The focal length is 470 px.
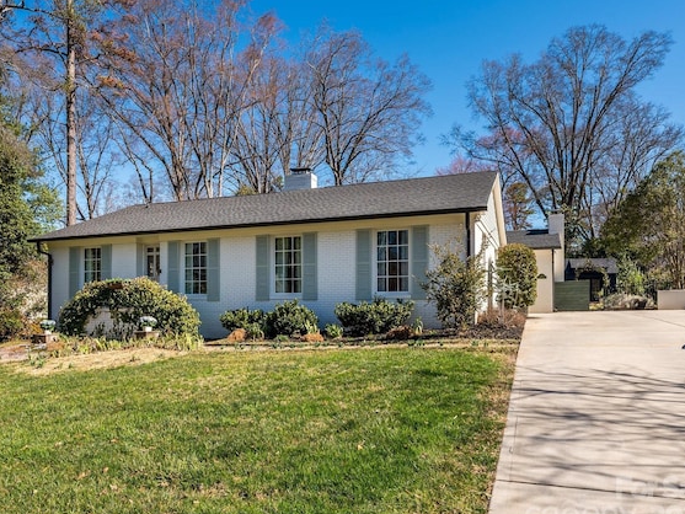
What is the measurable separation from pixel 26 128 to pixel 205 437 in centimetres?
2010

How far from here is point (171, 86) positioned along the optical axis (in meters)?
24.5

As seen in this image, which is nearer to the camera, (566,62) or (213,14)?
(213,14)

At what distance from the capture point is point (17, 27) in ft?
52.5

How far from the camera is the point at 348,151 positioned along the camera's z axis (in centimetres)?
2873

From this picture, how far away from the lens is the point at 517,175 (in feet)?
108

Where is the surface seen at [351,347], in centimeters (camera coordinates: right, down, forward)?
(17, 176, 924)

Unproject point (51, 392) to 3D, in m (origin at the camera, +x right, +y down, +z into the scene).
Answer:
(-3.92, 1.83, 6.44)

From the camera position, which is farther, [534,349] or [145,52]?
[145,52]

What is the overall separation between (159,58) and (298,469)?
24.9 meters

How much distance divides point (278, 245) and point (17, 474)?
9785mm

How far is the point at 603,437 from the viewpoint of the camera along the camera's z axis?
3.88 metres

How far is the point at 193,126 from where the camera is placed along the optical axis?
85.5ft

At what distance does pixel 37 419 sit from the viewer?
5.14 m

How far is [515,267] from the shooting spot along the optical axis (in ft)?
49.0

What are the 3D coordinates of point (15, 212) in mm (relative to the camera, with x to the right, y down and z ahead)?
(-9992, -1376, 14581)

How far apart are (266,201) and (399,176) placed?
15031 mm

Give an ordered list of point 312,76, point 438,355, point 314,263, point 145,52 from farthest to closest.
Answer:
1. point 312,76
2. point 145,52
3. point 314,263
4. point 438,355

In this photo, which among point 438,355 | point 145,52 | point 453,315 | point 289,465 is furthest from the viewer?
point 145,52

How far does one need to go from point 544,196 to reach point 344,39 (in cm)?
1707

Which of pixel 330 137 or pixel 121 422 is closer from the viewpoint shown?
pixel 121 422

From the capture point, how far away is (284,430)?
427 centimetres

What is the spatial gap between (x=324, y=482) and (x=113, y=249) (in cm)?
1406
